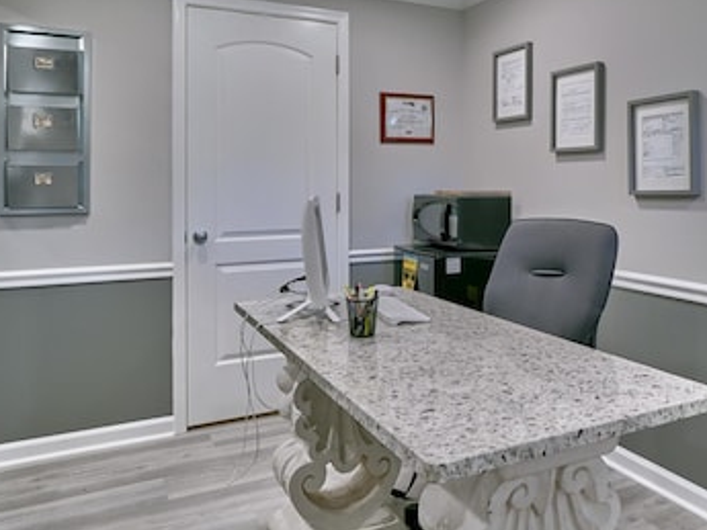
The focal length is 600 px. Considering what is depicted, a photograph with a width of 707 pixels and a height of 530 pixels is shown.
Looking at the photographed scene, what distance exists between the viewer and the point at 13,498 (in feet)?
8.81

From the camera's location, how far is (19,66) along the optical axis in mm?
2788

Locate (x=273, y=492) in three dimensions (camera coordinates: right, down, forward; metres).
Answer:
(-0.30, 0.91, 2.62)

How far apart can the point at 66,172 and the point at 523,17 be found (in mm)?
2376

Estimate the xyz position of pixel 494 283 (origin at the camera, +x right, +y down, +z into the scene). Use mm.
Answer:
(506, 62, 2096)

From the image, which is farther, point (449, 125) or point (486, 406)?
point (449, 125)

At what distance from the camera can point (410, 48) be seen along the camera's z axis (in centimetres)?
347

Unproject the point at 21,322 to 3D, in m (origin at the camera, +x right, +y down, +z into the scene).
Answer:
(-1.45, 0.23, 2.95)

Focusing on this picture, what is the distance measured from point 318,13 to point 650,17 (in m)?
1.74

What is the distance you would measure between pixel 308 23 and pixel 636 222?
6.58 feet

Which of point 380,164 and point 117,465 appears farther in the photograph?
point 380,164

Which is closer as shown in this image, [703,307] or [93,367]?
[703,307]

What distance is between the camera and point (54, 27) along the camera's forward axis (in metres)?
2.83

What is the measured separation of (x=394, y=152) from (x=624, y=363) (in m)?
2.35

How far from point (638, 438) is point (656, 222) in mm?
940

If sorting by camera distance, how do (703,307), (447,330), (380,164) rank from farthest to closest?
(380,164)
(703,307)
(447,330)

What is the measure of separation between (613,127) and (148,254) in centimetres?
229

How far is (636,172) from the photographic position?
2402 mm

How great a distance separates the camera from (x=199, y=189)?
3137mm

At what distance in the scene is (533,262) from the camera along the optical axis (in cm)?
198

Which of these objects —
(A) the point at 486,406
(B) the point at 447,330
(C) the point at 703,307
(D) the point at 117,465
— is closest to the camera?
(A) the point at 486,406

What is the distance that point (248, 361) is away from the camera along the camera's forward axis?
10.9 ft

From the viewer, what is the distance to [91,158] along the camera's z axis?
2957 mm
